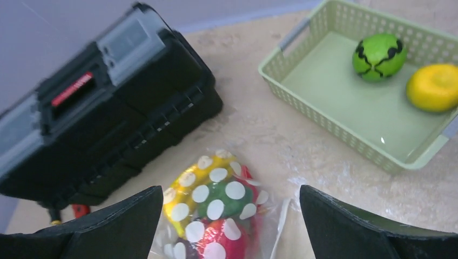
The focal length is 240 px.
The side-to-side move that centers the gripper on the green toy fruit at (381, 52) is 24.4 centimeters to the right.
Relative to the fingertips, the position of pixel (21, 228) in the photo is lower.
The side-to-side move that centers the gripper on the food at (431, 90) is 30.6 centimeters to the right.
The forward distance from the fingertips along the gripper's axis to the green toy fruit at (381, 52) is 27.5 centimeters.
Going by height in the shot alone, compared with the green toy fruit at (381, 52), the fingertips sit lower.
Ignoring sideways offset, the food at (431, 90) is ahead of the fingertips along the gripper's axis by 21.4 centimeters.
